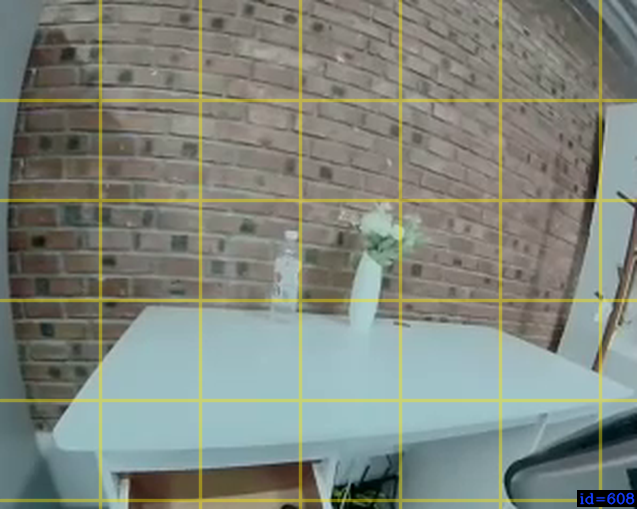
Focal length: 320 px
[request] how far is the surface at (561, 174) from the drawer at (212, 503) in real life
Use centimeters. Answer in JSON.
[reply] {"estimate_cm": 171.4}
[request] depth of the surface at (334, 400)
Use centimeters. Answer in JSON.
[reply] {"estimate_cm": 39.5}
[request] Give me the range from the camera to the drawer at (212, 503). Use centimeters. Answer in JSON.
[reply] {"estimate_cm": 39.3}
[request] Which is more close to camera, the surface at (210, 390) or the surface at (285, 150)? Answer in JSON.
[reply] {"estimate": "surface at (210, 390)"}
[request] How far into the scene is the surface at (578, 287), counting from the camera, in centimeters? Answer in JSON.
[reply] {"estimate_cm": 132.1}
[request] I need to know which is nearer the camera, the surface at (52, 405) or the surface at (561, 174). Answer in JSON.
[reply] {"estimate": "surface at (52, 405)"}
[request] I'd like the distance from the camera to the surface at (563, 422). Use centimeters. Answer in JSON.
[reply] {"estimate_cm": 62.1}
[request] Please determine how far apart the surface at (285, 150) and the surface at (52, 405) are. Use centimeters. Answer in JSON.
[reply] {"estimate_cm": 93.6}
